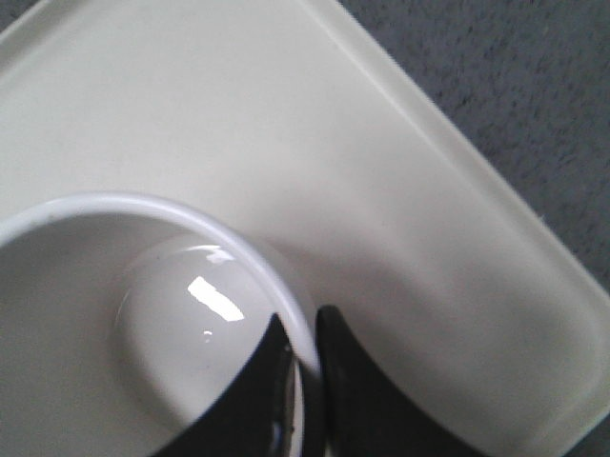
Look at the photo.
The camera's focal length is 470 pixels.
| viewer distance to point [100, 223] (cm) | 12 |
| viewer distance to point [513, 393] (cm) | 21 |
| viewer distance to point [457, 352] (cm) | 21 |
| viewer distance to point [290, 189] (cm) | 22 |
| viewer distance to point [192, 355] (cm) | 17 |
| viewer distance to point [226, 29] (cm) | 23 |
